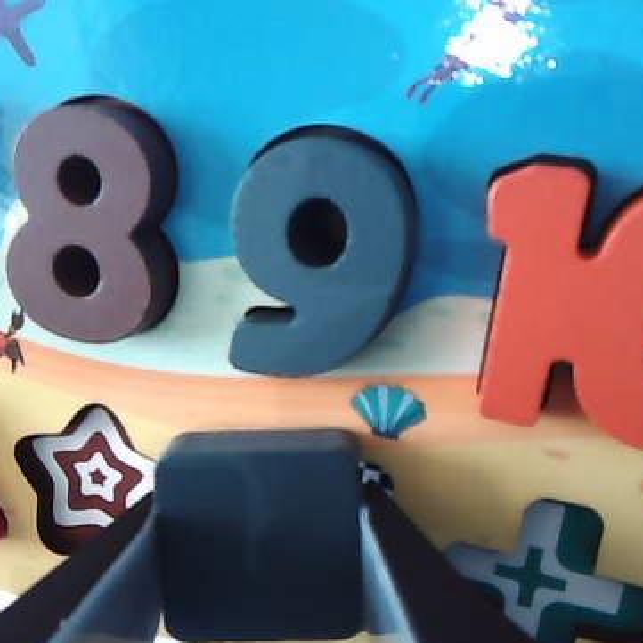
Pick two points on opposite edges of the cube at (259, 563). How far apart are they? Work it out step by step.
Real size ≈ 3.4 cm
Edge pixels: (256, 432), (261, 642)
Size in pixels = √((261 − 256)² + (642 − 432)²) = 210 px
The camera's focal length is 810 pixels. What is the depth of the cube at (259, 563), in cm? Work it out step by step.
Depth = focal length × real size ÷ size in pixels = 810 × 3.4 ÷ 210 = 13.1 cm
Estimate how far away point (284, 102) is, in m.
0.12
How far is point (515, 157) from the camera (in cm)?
11.6
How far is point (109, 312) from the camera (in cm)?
13.4
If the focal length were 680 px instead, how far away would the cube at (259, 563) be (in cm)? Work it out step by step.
Depth = focal length × real size ÷ size in pixels = 680 × 3.4 ÷ 210 = 11.0 cm
